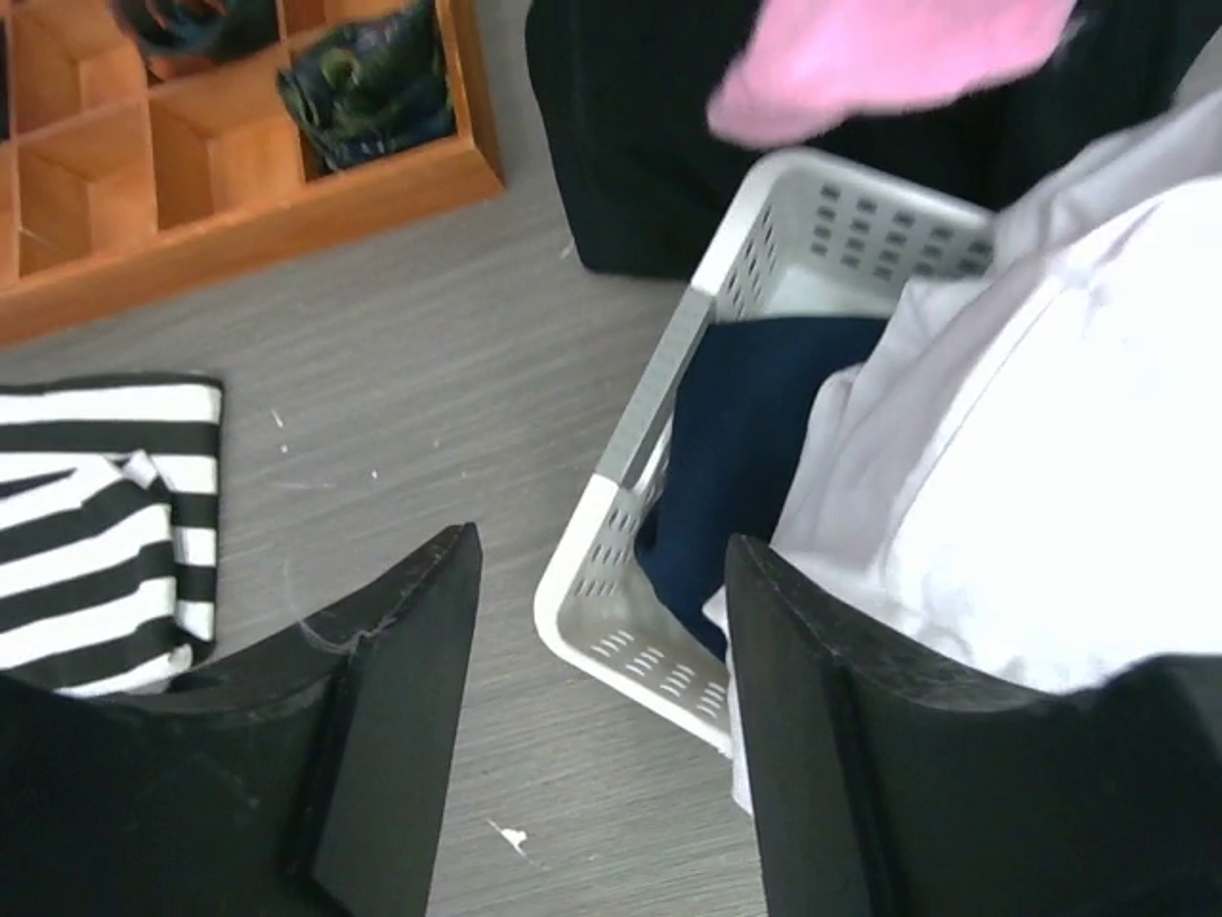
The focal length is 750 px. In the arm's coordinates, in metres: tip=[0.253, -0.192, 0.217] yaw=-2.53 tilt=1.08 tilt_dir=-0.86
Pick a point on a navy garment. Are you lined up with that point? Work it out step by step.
Navy garment: at (755, 421)
Spot straight below the gripper: (676, 577)
Error right in the image ≈ 0.032 m
Error up in the image ≈ 0.059 m
Image right, in the arm's axes = (cos(yaw), sin(yaw)) = (cos(-2.53), sin(-2.53)) = (-0.819, -0.574)
Image up, in the arm's axes = (-sin(yaw), cos(yaw)) = (0.574, -0.819)
Move = error right · image right + error up · image up = 0.032 · (-0.819, -0.574) + 0.059 · (0.574, -0.819) = (0.008, -0.067) m
New position = tip + move = (0.253, -0.192) + (0.008, -0.067) = (0.261, -0.259) m
Length of the move = √(0.008² + (-0.067)²) = 0.067 m
Lined up (within 0.02 m)? 0.067 ≥ 0.02, so no
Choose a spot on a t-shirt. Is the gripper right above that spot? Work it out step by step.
T-shirt: at (1012, 478)
Spot straight below the gripper: (676, 577)
Error right in the image ≈ 0.084 m
Error up in the image ≈ 0.015 m
Image right, in the arm's axes = (cos(yaw), sin(yaw)) = (cos(-2.53), sin(-2.53)) = (-0.819, -0.574)
Image up, in the arm's axes = (-sin(yaw), cos(yaw)) = (0.574, -0.819)
Move = error right · image right + error up · image up = 0.084 · (-0.819, -0.574) + 0.015 · (0.574, -0.819) = (-0.060, -0.061) m
New position = tip + move = (0.253, -0.192) + (-0.060, -0.061) = (0.193, -0.253) m
Length of the move = √((-0.060)² + (-0.061)²) = 0.086 m
Lined up (within 0.02 m)? 0.086 ≥ 0.02, so no
